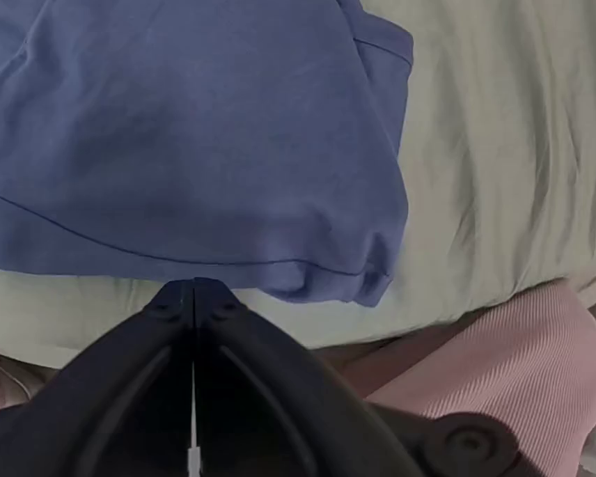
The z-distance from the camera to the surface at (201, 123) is 18 centimeters.
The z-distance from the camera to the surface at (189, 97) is 18 centimeters.
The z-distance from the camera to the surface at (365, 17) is 19 centimeters.
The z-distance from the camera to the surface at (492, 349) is 17 centimeters.
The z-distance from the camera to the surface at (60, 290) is 17 centimeters.
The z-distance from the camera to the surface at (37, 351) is 17 centimeters.
